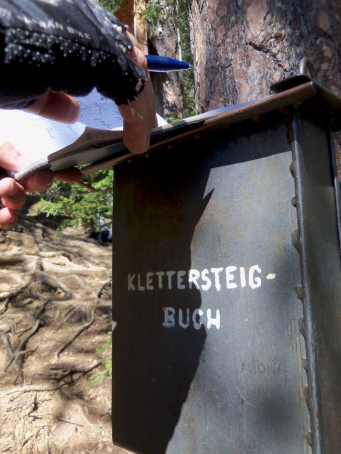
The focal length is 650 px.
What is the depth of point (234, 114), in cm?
50.3
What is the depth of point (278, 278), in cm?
47.8
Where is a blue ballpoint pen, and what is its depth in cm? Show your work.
Position in the image: (165, 64)
Opposite edges: (147, 62), (192, 66)
Apparent size = √((192 − 147)² + (66 − 62)²) = 45 px
Physical size ≈ 4.3 cm
Distance = focal length × physical size / apparent size = 650 × 4.3 / 45 = 62.1 cm
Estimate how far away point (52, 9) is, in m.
0.393
